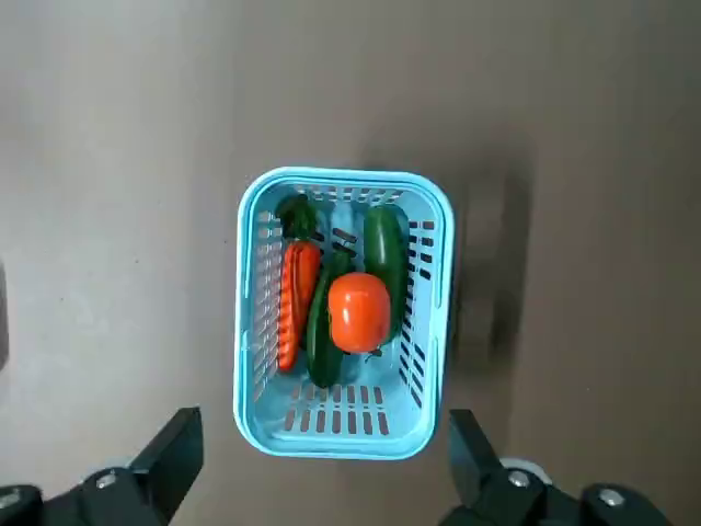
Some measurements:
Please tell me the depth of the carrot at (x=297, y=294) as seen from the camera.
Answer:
Looks like 50.8 centimeters.
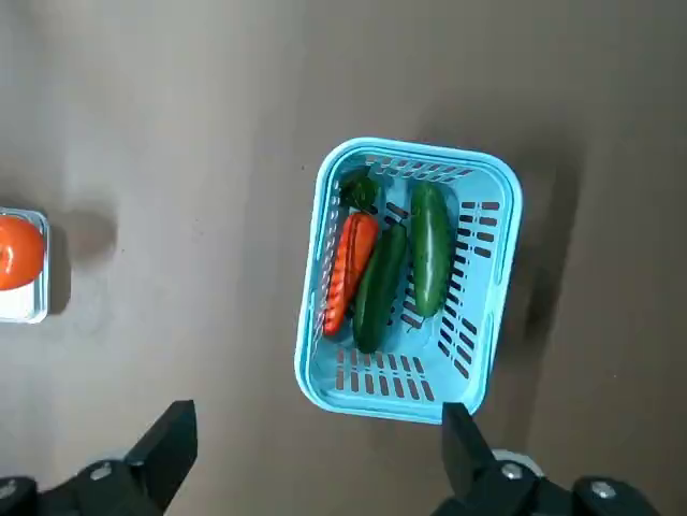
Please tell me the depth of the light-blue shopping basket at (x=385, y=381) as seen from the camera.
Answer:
Looks like 48.6 centimeters.
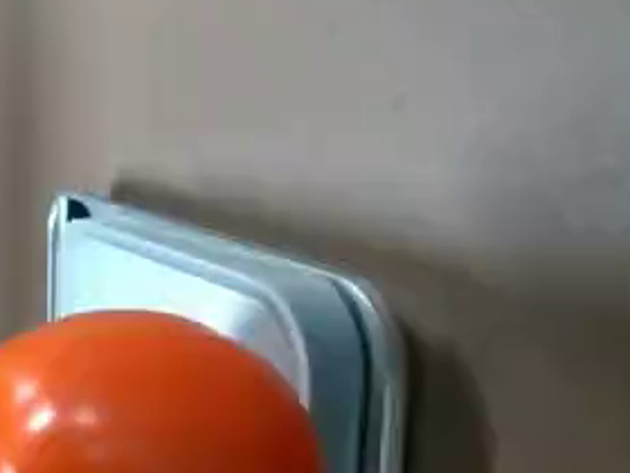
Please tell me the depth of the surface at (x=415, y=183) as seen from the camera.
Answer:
Looks like 20.7 centimeters.
